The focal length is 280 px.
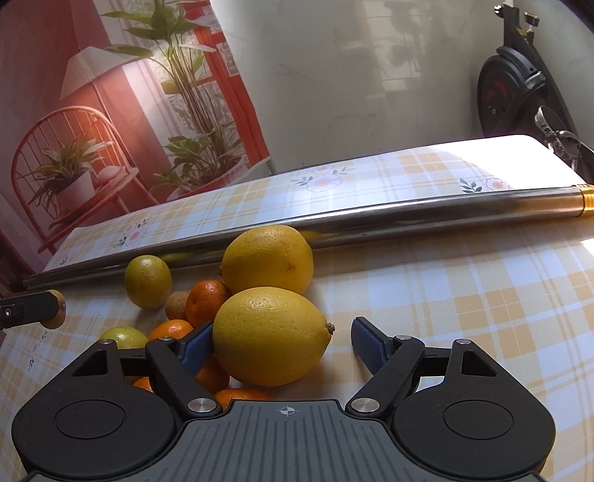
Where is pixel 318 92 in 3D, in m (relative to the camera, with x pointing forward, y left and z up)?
(1.062, -0.144, 0.739)

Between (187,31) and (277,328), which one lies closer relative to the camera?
(277,328)

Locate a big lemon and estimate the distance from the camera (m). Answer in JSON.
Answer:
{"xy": [269, 336], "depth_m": 0.126}

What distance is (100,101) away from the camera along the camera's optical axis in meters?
0.621

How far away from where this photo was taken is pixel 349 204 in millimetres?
257

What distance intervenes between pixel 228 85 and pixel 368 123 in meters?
0.657

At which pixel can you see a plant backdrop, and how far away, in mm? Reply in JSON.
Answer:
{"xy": [130, 111], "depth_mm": 705}

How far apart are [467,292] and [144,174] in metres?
0.970

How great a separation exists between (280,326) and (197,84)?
0.976m

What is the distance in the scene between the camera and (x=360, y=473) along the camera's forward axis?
0.037 meters

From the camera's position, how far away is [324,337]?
0.134m

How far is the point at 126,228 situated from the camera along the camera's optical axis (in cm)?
38.9

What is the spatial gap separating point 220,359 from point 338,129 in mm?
1275

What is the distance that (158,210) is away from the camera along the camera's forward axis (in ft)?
1.300

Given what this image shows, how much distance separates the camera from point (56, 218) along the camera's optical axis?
68.8 cm

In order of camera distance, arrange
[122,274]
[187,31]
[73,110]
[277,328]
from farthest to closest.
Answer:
[187,31] > [73,110] > [122,274] > [277,328]

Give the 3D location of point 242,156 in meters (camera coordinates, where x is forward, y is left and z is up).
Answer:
(1.030, 0.171, 0.408)

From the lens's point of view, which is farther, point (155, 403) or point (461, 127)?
point (461, 127)

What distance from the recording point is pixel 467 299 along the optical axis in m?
0.151
